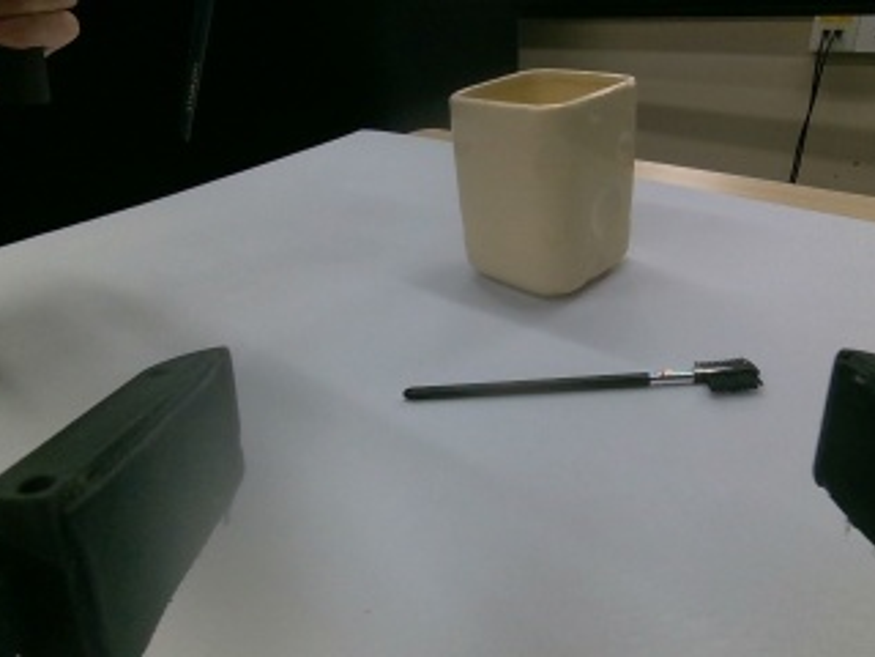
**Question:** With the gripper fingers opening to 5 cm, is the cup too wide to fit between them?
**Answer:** yes

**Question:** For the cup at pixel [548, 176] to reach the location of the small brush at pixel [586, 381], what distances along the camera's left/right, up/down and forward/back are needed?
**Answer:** 1.5 cm right, 10.1 cm down, 2.3 cm back

